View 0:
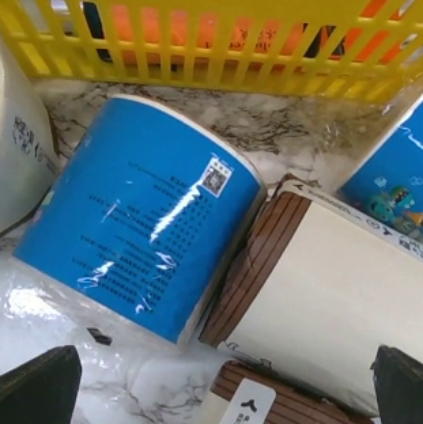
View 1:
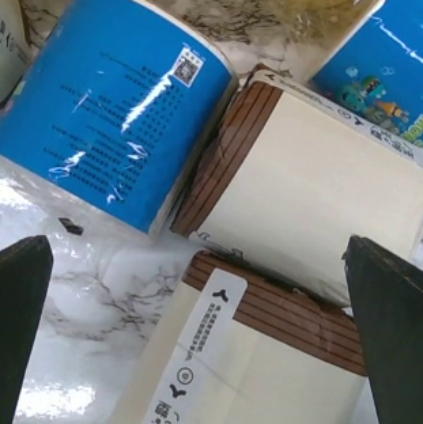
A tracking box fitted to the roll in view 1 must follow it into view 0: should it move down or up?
Down.
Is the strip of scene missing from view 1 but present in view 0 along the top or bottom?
Top.
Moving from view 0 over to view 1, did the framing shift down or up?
Down.
